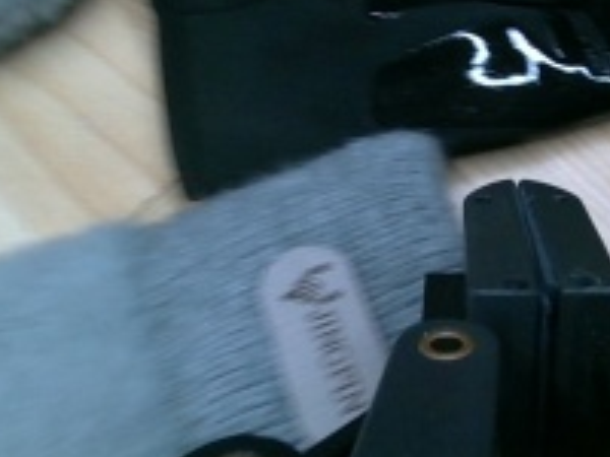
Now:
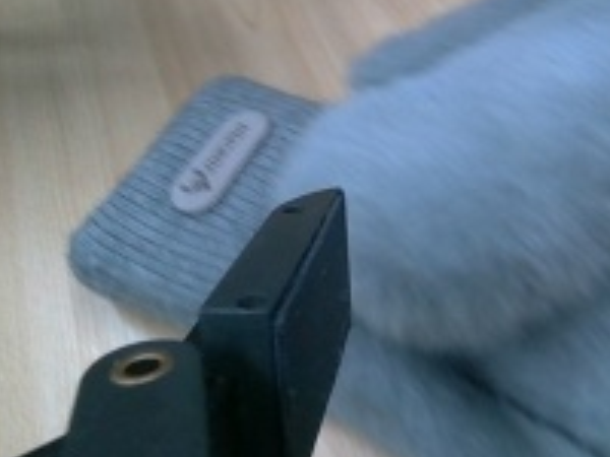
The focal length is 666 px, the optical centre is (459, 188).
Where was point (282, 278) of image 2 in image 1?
on the gripper
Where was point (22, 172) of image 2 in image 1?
out of view
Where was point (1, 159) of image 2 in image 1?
out of view
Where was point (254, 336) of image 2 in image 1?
on the gripper
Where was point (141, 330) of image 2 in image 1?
out of view
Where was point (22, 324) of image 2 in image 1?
out of view
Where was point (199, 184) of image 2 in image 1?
out of view
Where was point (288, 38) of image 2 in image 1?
out of view
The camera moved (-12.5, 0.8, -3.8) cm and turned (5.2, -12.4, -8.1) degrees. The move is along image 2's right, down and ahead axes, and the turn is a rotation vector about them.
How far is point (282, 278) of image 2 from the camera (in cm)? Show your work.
Same point in image 1: it moves with the camera, so can't triangulate
Depth by eye ≈ 7.5 cm
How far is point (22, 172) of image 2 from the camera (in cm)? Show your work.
Same point in image 1: out of view, so can't triangulate
Depth by eye ≈ 24.1 cm
